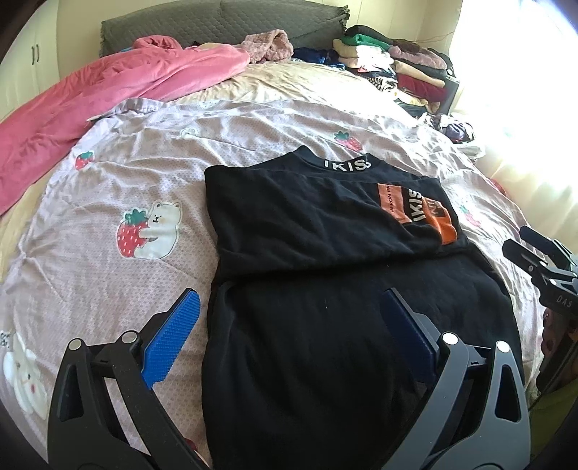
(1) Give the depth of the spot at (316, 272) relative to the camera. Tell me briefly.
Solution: Roughly 21.4 cm from the viewpoint.
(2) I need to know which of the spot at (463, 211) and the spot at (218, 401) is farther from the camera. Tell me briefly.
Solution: Farther: the spot at (463, 211)
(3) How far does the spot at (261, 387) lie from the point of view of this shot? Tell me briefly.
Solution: Around 13.7 cm.
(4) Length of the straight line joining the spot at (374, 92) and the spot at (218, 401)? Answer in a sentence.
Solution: It's about 125.2 cm.
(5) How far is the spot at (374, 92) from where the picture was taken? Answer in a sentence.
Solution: The depth is 92.0 cm.
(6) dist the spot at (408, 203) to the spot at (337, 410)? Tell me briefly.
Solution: Roughly 28.6 cm.
